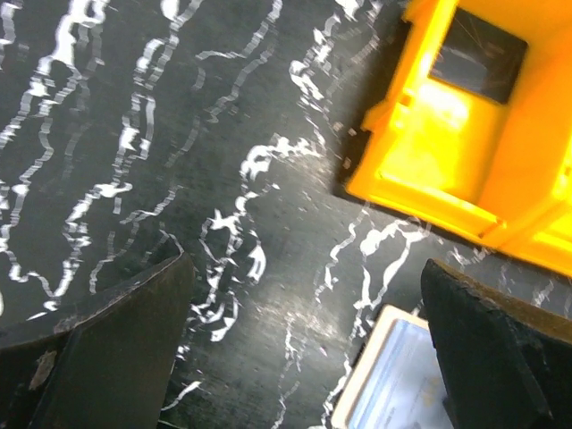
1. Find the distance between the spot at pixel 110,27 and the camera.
0.275m.
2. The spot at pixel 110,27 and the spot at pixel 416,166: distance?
0.242m.
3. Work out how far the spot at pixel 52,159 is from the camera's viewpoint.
0.276m.
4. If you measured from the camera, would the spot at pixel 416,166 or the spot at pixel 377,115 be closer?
The spot at pixel 377,115.
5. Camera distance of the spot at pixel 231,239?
0.288m.
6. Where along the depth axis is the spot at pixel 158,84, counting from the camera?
0.279m.
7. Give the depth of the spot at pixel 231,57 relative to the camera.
0.282m.
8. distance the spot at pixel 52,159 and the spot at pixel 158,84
0.090m.
